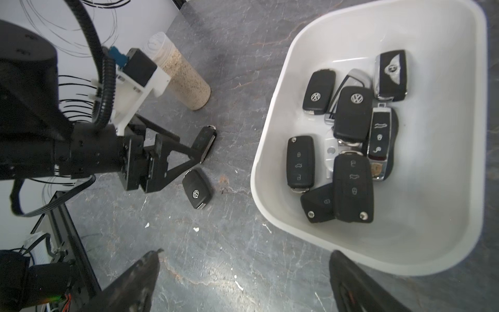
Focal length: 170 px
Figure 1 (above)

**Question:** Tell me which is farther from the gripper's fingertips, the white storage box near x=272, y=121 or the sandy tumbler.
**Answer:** sandy tumbler

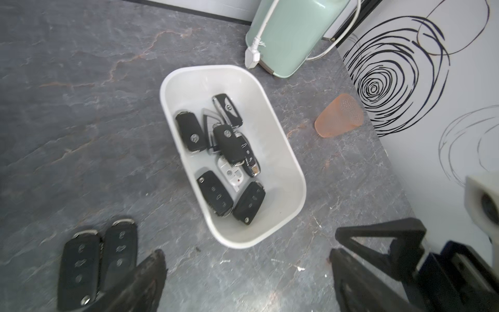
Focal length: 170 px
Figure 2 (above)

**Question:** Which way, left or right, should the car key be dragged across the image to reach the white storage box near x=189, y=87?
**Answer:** right

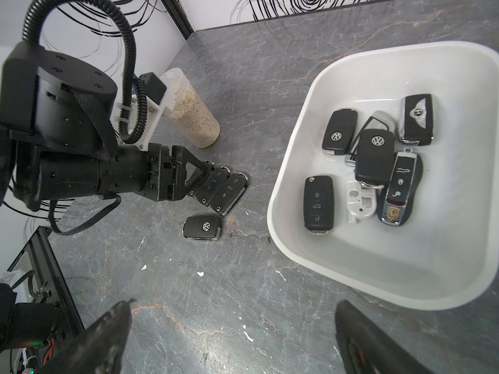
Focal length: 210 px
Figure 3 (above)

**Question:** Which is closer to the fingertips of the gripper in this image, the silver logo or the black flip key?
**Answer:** black flip key

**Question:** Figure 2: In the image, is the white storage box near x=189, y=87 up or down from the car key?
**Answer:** up

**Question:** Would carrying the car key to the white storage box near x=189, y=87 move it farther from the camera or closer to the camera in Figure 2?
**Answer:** farther

